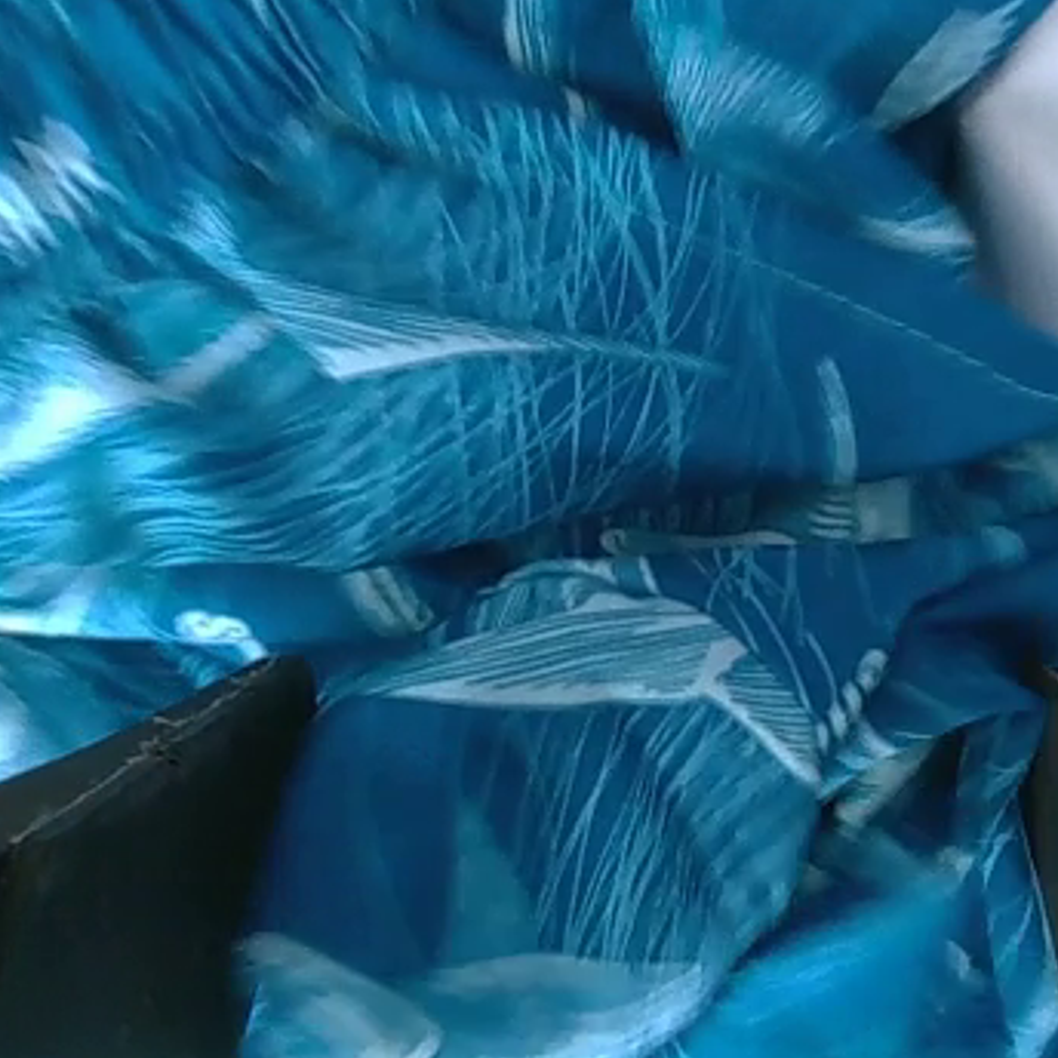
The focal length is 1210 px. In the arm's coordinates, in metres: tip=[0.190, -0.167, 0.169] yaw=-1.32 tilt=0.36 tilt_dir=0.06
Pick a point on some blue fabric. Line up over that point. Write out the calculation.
Blue fabric: pixel (389, 244)
Where the gripper would land: (655, 682)
Gap right in the picture: about -0.029 m
Gap up in the picture: about 0.054 m
Picture right, in the arm's axes = (cos(yaw), sin(yaw)) = (cos(-1.32), sin(-1.32)) = (0.248, -0.969)
Picture up, in the arm's axes = (-sin(yaw), cos(yaw)) = (0.969, 0.248)
Move = gap right * picture right + gap up * picture up = -0.029 * (0.248, -0.969) + 0.054 * (0.969, 0.248) = (0.045, 0.041) m
Goal = tip + move = (0.190, -0.167) + (0.045, 0.041) = (0.235, -0.126) m
Length of the move = sqrt(0.045^2 + 0.041^2) = 0.061 m
Already lined up (within 0.02 m)? 0.061 >= 0.02, so no
